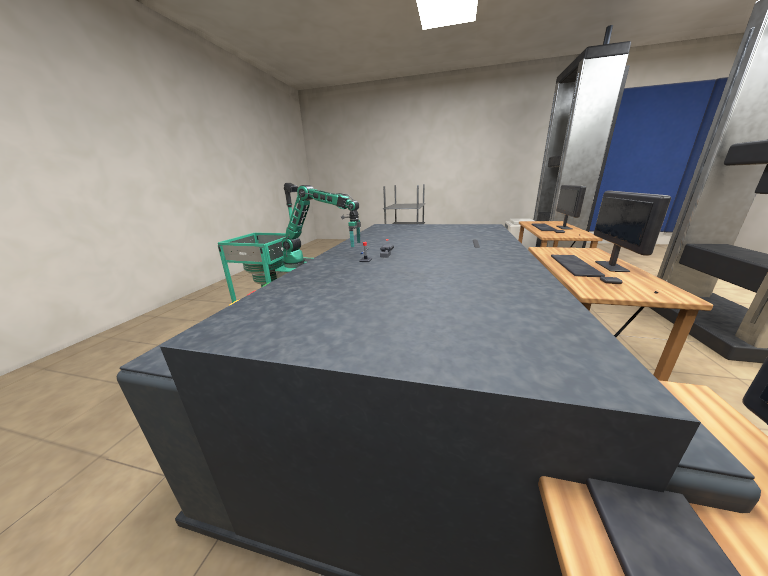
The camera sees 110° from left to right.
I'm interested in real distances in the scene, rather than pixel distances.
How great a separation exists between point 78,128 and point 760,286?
6160 millimetres

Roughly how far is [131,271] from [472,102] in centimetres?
645.2

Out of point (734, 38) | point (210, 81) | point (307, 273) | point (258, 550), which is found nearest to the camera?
point (258, 550)

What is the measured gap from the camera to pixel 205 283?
13.674ft

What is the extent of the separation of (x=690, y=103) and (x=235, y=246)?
25.120 feet

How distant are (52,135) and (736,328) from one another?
638.9 centimetres

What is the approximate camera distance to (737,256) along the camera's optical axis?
2.318 meters

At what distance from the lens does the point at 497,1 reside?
3339 millimetres

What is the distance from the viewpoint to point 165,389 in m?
0.879

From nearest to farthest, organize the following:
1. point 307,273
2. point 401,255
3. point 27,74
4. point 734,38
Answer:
point 307,273 < point 401,255 < point 27,74 < point 734,38

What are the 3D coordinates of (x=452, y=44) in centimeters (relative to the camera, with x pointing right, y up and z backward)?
(111.2, 395.3, -436.9)

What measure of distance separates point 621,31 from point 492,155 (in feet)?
7.817

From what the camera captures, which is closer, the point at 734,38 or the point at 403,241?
the point at 403,241

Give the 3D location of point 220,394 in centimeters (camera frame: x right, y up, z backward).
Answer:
(-49.1, -32.0, -80.9)

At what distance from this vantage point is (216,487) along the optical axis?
1040mm

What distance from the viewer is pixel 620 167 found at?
5295 mm

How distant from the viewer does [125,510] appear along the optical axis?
1.296 meters

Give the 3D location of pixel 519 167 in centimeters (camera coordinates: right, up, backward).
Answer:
(289.1, 257.1, -574.1)

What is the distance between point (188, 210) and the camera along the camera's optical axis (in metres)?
3.833

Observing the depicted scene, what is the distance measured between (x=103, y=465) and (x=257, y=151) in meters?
5.125

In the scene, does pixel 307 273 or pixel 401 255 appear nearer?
pixel 307 273

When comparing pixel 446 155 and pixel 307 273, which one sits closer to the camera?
pixel 307 273

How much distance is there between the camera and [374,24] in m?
3.730
